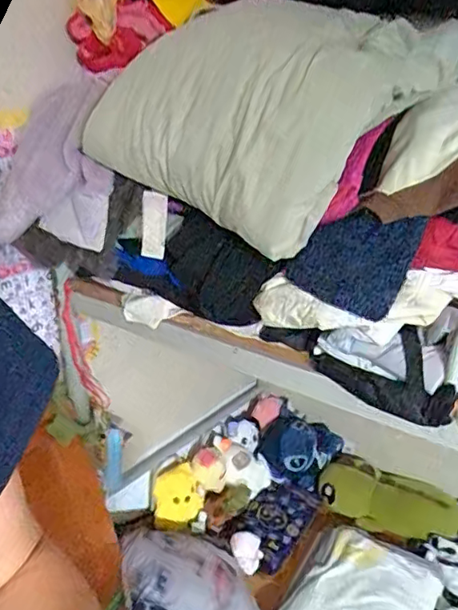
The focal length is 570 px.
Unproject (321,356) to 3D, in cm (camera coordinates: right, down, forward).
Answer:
(15.8, 8.9, 97.1)

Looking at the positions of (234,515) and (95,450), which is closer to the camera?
(95,450)

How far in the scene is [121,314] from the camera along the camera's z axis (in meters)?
1.262

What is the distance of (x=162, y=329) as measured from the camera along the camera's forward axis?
47.01 inches

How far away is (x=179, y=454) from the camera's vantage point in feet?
6.371

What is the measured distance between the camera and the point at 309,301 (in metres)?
0.926

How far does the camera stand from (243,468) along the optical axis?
6.499ft

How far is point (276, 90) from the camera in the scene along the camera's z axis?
2.909ft

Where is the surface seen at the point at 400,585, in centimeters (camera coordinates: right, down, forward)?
(46.0, 75.3, 150.9)

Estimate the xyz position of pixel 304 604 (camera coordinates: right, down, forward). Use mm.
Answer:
(196, 777, 1463)

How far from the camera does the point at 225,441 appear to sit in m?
2.059

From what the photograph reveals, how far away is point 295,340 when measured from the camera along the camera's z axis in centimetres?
100.5

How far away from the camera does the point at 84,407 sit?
1458 millimetres

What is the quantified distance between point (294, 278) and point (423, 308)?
0.726ft

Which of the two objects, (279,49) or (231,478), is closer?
(279,49)

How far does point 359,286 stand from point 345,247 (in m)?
0.067

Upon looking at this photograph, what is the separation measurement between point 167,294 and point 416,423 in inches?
22.34

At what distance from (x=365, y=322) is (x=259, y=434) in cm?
127.2

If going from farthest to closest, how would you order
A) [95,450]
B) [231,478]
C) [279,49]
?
[231,478] > [95,450] > [279,49]

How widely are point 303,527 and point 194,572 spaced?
0.454 meters

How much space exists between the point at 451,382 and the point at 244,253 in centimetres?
41.7

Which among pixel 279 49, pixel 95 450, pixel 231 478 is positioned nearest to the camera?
pixel 279 49

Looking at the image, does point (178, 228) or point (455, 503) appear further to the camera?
point (455, 503)
